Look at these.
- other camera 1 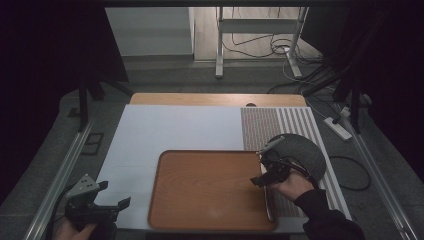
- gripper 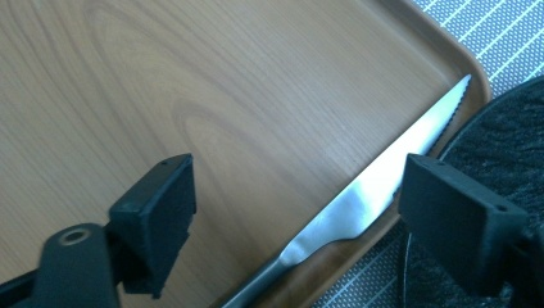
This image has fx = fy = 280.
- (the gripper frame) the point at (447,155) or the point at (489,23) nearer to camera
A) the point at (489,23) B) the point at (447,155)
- B)
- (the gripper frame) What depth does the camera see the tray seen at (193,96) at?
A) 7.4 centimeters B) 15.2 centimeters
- B)
